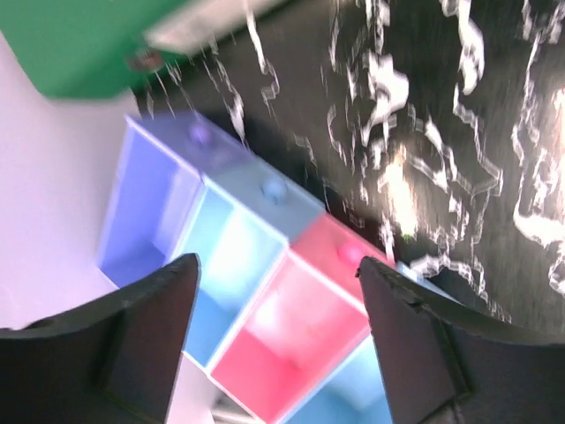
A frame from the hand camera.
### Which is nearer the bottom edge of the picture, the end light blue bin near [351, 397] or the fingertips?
The end light blue bin near [351, 397].

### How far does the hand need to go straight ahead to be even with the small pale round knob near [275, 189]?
Roughly 3.9 in.

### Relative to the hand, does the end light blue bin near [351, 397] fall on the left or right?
Right.

